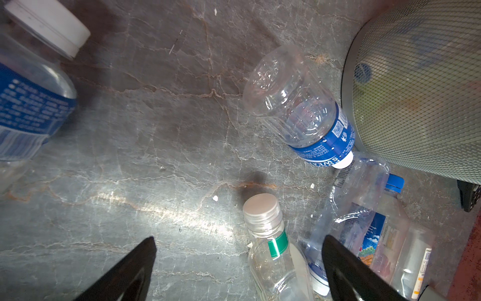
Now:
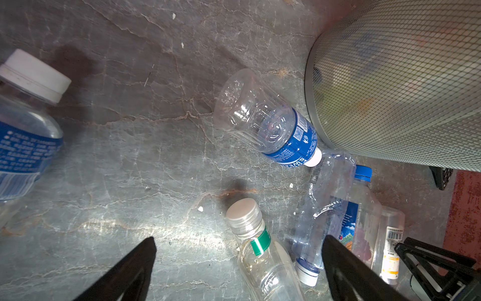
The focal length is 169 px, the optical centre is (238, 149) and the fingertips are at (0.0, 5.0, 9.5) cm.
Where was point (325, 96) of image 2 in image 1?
[365, 91]
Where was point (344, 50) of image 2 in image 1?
[398, 41]
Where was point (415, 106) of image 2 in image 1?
[478, 112]
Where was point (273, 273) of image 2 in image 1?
[287, 279]
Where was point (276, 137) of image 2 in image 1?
[313, 130]
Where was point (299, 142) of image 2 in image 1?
[337, 139]
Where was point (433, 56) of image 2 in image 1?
out of view
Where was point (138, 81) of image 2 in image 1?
[163, 47]
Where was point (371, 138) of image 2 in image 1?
[414, 143]
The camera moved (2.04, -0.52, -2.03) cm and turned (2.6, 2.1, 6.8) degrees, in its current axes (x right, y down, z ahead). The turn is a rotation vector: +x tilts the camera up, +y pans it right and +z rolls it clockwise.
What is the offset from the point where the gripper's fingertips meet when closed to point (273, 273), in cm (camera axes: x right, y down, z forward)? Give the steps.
Match in image 1: (287, 279)
Lens distortion: small
Without the rotation = (287, 279) rotated by (-2.6, -2.1, -6.8) degrees = (298, 283)
Disparity in x = 298 − 273 = 25 px
Pixels from centre = 298 − 238 = 60 px
Depth = (focal length × move right − pixels from centre × move ahead) ÷ disparity = (169 × 2.04 − 60 × (-2.03)) ÷ 25 = (344.76 − (-121.8)) ÷ 25 = 466.56 ÷ 25 = 18.7 cm
Right of the camera ≈ 3.8 cm
Down from the camera ≈ 12.9 cm
From the fingertips = (right, down, depth) − fingertips = (3.8, 12.9, 18.7) − (0.0, 5.0, 9.5) = (3.8, 7.9, 9.2) cm
If I closed now, would that point be between the fingertips? no
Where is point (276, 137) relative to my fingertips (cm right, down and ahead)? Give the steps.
Match in image 1: (313, 130)
Lens distortion: small
Without the rotation = (313, 130) rotated by (-2.6, -2.1, -6.8) degrees = (303, 130)
Disparity in x = 303 − 276 = 27 px
Pixels from centre = 303 − 238 = 65 px
Depth = (focal length × move right − pixels from centre × move ahead) ÷ disparity = (169 × 2.04 − 65 × (-2.03)) ÷ 27 = (344.76 − (-131.95)) ÷ 27 = 476.71 ÷ 27 = 17.7 cm
Right of the camera ≈ 4.0 cm
Down from the camera ≈ -1.1 cm
From the fingertips = (right, down, depth) − fingertips = (4.0, -1.1, 17.7) − (0.0, 5.0, 9.5) = (4.0, -6.1, 8.2) cm
If I closed now, would that point be between the fingertips? no
